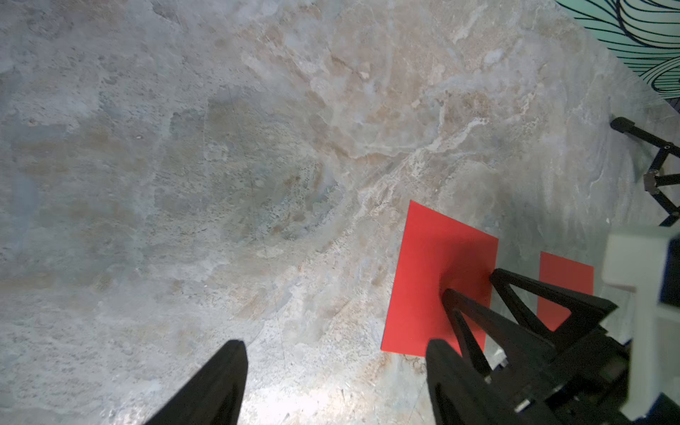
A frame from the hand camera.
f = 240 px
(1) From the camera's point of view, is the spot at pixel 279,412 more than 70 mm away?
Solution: Yes.
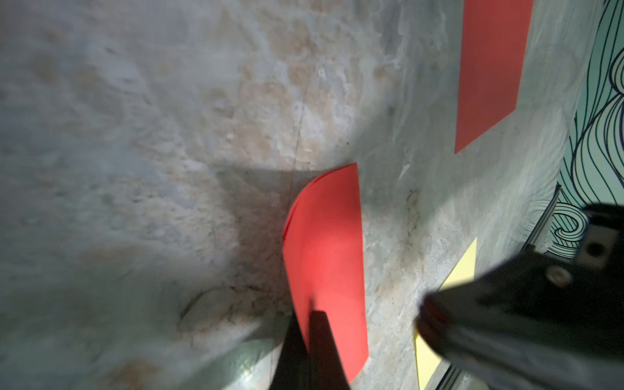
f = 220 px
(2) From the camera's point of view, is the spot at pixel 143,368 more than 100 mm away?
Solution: No.
